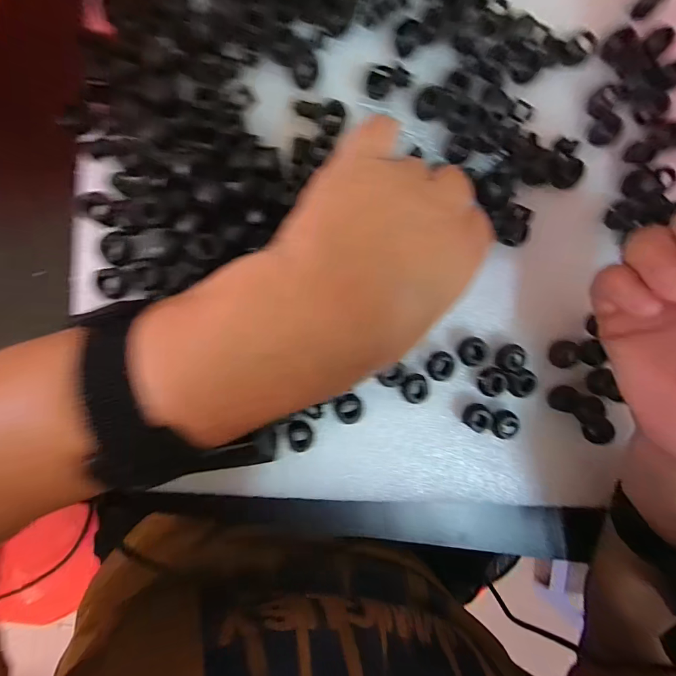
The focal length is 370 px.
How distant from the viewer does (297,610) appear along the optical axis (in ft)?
0.698

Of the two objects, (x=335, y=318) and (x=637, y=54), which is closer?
(x=335, y=318)

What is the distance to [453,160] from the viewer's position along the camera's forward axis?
216 mm

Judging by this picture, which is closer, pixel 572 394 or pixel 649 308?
pixel 649 308

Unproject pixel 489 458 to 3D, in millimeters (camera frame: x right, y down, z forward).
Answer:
(98, 78, 240)

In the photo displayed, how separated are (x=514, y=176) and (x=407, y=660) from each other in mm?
296

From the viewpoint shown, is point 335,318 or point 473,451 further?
point 473,451

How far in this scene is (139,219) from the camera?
0.186 m

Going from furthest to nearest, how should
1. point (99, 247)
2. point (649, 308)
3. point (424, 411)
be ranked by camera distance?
point (424, 411), point (99, 247), point (649, 308)

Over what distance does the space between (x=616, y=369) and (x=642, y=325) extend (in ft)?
0.096

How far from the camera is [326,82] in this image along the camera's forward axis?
0.665ft

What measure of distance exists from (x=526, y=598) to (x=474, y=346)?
373 millimetres

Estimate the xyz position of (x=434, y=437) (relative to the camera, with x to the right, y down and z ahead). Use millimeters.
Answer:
(63, 64, 240)

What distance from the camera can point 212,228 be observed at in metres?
0.190

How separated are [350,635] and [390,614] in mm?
38

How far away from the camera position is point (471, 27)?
20.7 cm

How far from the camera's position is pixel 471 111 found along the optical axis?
21.1 cm

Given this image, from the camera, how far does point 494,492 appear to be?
0.242 meters

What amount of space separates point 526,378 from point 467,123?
0.154m

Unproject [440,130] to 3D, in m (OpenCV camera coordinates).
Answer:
(0.059, -0.119, 0.213)

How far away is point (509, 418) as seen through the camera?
0.749 ft

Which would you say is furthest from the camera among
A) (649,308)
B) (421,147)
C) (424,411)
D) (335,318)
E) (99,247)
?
(424,411)

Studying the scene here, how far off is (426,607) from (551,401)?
17.3 cm
